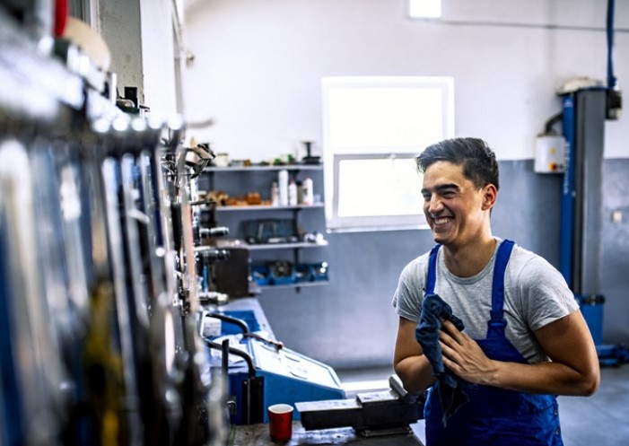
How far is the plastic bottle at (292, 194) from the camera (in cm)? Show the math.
Edge pixels: (292, 179), (293, 205)
Real span ~ 19.6 cm
Span in the image = sqrt((293 - 292)**2 + (205 - 179)**2) = 26 px
Focal length ~ 540 px
Distance = focal length * real span / span in the image = 540 * 19.6 / 26 = 407.1 cm
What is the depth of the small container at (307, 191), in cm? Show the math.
Edge pixels: (307, 177), (308, 205)
Real span ~ 21.0 cm
Span in the image = sqrt((308 - 307)**2 + (205 - 177)**2) = 28 px
Distance = focal length * real span / span in the image = 540 * 21.0 / 28 = 405.0 cm
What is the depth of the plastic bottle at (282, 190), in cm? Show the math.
Edge pixels: (283, 169), (283, 206)
Real span ~ 27.3 cm
Span in the image = 206 - 169 = 37 px
Distance = focal length * real span / span in the image = 540 * 27.3 / 37 = 398.4 cm
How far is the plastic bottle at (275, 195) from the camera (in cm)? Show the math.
Edge pixels: (275, 181), (275, 206)
Real span ~ 18.6 cm
Span in the image = 206 - 181 = 25 px
Distance = focal length * real span / span in the image = 540 * 18.6 / 25 = 401.8 cm
